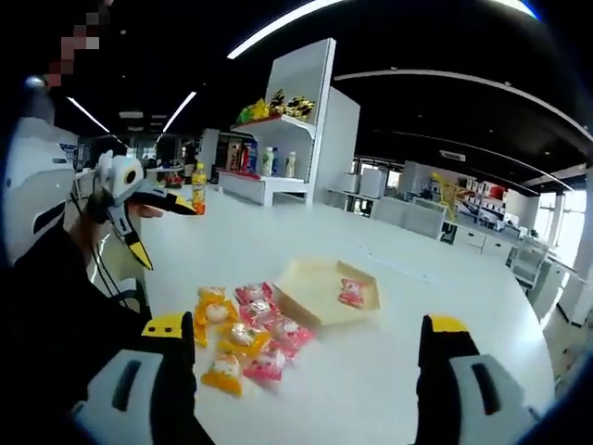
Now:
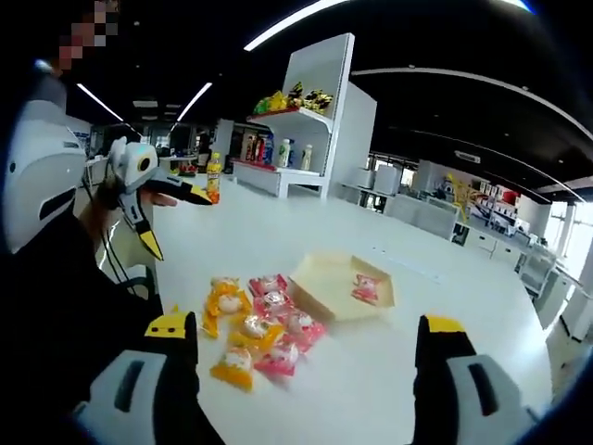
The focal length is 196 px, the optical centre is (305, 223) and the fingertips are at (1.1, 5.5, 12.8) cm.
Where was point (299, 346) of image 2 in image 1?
[286, 352]
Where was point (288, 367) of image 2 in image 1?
[275, 372]
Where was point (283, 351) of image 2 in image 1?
[270, 357]
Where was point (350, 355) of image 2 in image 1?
[338, 359]
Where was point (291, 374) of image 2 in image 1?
[278, 378]
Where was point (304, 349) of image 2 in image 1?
[291, 355]
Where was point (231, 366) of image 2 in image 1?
[220, 373]
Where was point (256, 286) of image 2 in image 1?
[242, 294]
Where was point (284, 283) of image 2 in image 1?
[270, 290]
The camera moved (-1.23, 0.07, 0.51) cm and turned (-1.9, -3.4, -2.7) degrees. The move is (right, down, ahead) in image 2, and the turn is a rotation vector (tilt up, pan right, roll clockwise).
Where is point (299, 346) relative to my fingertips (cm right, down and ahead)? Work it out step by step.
Match in image 1: (286, 352)
Lens distortion: too large to triangulate
Estimated depth ≈ 21.2 cm
Right of the camera ≈ -0.7 cm
Down from the camera ≈ 15.7 cm
From the fingertips = (right, down, depth) − fingertips = (-0.7, 15.7, 21.2) − (1.1, 5.5, 12.8) = (-1.8, 10.2, 8.4) cm
Between the fingers? no
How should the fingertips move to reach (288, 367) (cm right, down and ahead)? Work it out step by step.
Match in image 1: (275, 372)
Lens distortion: too large to triangulate
Estimated depth ≈ 17.4 cm
Right of the camera ≈ -1.8 cm
Down from the camera ≈ 16.1 cm
From the fingertips = (right, down, depth) − fingertips = (-1.8, 16.1, 17.4) − (1.1, 5.5, 12.8) = (-2.9, 10.6, 4.6) cm
Between the fingers? no
